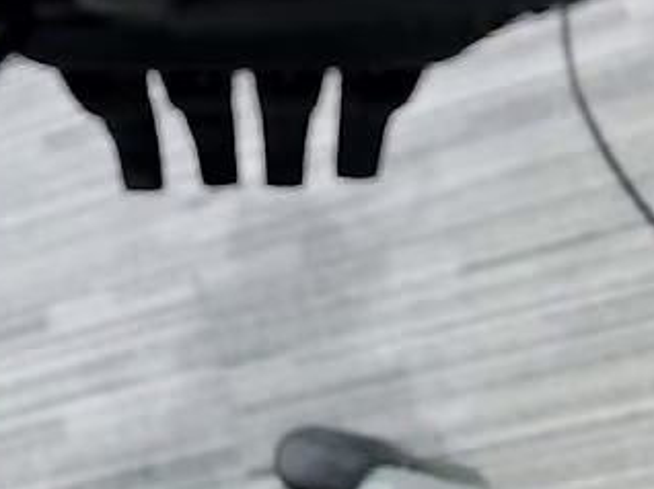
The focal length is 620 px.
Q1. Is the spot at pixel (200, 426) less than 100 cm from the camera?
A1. Yes.

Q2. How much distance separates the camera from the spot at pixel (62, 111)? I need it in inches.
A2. 27.4 in.

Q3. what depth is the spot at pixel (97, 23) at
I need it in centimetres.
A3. 6.3 cm.

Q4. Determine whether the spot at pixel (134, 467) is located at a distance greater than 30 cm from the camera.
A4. Yes.

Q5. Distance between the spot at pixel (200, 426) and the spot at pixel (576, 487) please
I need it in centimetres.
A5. 36.3 cm.

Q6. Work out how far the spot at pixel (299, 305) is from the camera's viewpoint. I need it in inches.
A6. 25.5 in.

